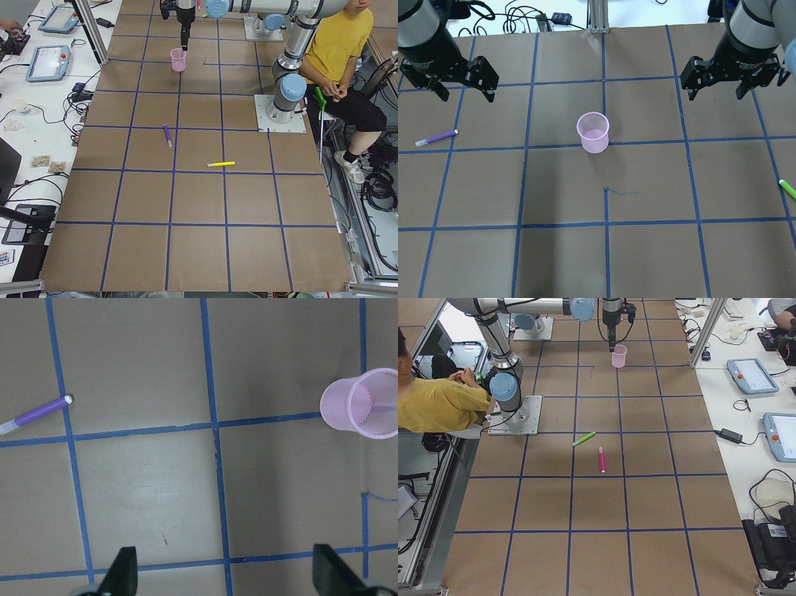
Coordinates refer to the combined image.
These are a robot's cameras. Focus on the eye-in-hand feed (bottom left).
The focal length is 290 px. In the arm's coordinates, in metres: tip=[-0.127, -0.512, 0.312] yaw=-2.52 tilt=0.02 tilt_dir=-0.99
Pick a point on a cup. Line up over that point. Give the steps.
Cup: at (368, 403)
Where the gripper would land: (209, 464)
Offset right in the image ≈ 0.255 m
Offset up in the image ≈ 0.095 m
Image right, in the arm's axes = (cos(yaw), sin(yaw)) = (cos(-2.52), sin(-2.52)) = (-0.813, -0.582)
Image up, in the arm's axes = (-sin(yaw), cos(yaw)) = (0.582, -0.813)
Move = offset right × image right + offset up × image up = 0.255 × (-0.813, -0.582) + 0.095 × (0.582, -0.813) = (-0.152, -0.226) m
New position = tip + move = (-0.127, -0.512) + (-0.152, -0.226) = (-0.279, -0.738) m
Distance to move = √((-0.152)² + (-0.226)²) = 0.272 m
Lined up before the move (within 0.02 m)? 0.272 ≥ 0.02, so no
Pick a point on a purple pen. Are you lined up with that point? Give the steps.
Purple pen: at (37, 413)
Where the gripper would land: (209, 464)
Offset right in the image ≈ -0.273 m
Offset up in the image ≈ 0.091 m
Image right, in the arm's axes = (cos(yaw), sin(yaw)) = (cos(-2.52), sin(-2.52)) = (-0.813, -0.582)
Image up, in the arm's axes = (-sin(yaw), cos(yaw)) = (0.582, -0.813)
Move = offset right × image right + offset up × image up = -0.273 × (-0.813, -0.582) + 0.091 × (0.582, -0.813) = (0.275, 0.085) m
New position = tip + move = (-0.127, -0.512) + (0.275, 0.085) = (0.148, -0.427) m
Distance to move = √(0.275² + 0.085²) = 0.288 m
Lined up (within 0.02 m)? 0.288 ≥ 0.02, so no
